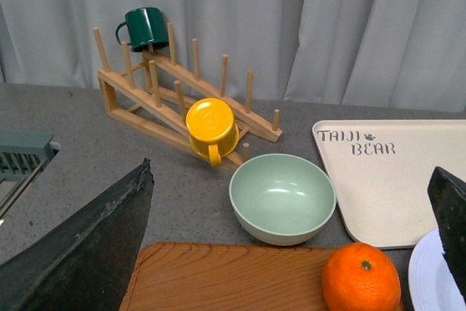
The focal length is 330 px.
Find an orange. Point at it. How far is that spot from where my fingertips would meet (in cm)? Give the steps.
Where the fingertips would meet: pixel (291, 176), depth ~ 10.2 cm
Orange: pixel (362, 279), depth ~ 30.7 cm
Forward = object depth - fingertip depth = 30.7 - 10.2 = 20.5 cm
Right of the fingertips ~ 8.6 cm
Down from the fingertips ~ 13.4 cm
Distance = sqrt(forward**2 + right**2 + down**2) = sqrt(20.5**2 + 8.6**2 + 13.4**2) = 26.0 cm
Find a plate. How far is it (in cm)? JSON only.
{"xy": [423, 284], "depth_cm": 35.9}
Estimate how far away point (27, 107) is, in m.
0.645
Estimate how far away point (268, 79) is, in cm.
68.5
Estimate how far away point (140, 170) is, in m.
0.093
